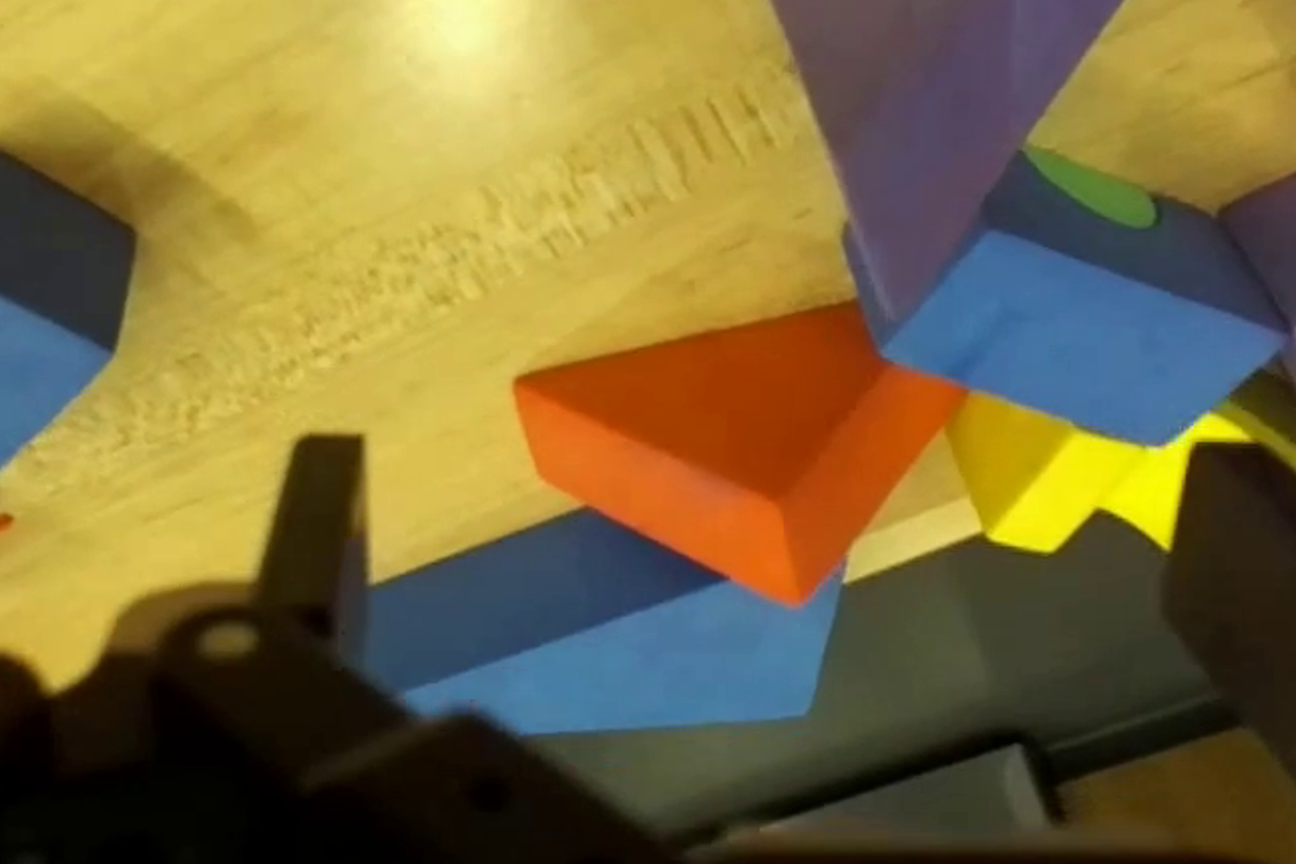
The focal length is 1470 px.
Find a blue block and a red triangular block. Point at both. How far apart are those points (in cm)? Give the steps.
Blue block: pixel (1086, 298), depth ≈ 28.3 cm
Red triangular block: pixel (722, 433), depth ≈ 31.5 cm
Offset in the image plane ≈ 7.1 cm
Depth offset = 31.5 - 28.3 = 3.2 cm
Total distance = sqrt(offset in the image plane^2 + depth offset^2) = sqrt(7.1^2 + 3.2^2) = 7.8 cm
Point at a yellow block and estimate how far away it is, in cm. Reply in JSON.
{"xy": [1043, 469], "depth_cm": 32.1}
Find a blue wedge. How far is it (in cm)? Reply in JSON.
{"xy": [623, 650], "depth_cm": 35.6}
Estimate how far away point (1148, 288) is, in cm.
28.3
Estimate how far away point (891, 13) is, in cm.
22.5
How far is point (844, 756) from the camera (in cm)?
235.8
